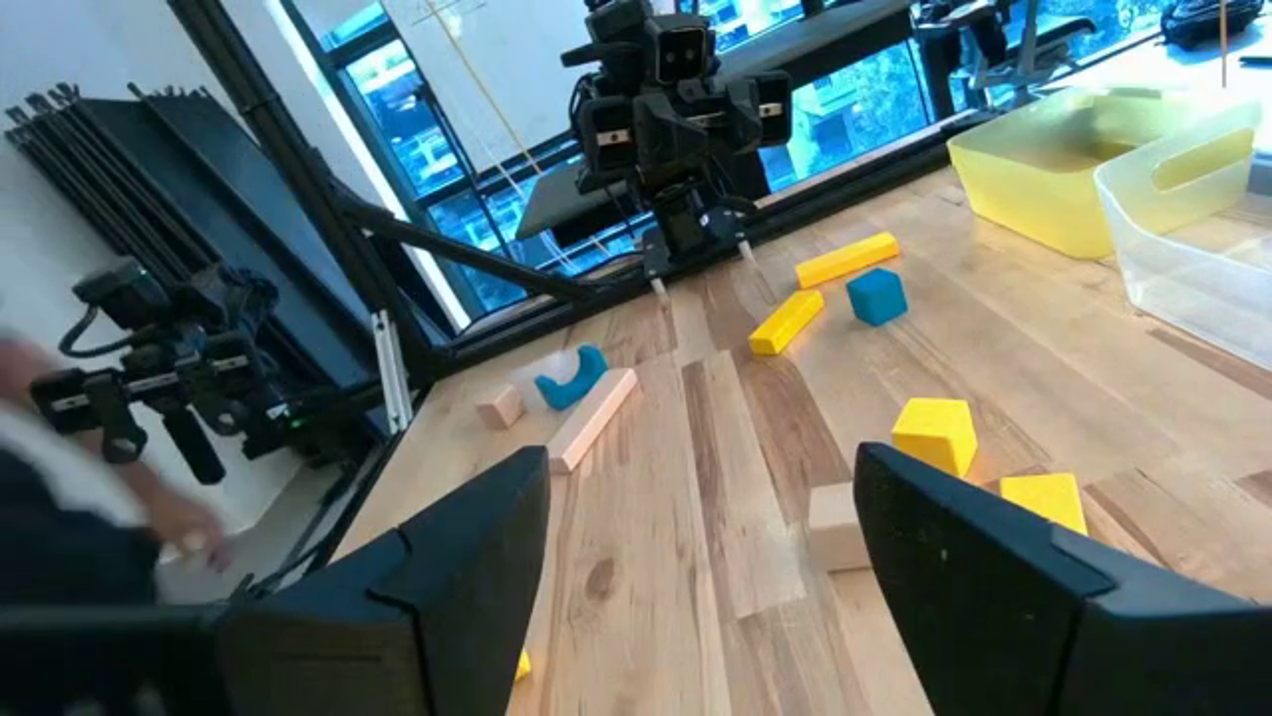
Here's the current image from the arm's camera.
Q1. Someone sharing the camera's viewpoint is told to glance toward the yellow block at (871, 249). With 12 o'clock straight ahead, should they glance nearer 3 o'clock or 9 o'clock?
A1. 3 o'clock.

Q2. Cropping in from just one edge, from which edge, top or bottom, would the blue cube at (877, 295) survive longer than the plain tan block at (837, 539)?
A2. Bottom.

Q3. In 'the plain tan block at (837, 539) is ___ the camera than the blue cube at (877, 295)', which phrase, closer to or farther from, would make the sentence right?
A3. Closer to.

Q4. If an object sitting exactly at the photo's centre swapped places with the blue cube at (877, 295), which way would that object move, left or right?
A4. Right.

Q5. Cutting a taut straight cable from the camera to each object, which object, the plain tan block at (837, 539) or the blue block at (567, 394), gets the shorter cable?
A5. The plain tan block.

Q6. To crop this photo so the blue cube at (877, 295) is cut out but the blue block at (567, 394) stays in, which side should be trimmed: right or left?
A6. Right.

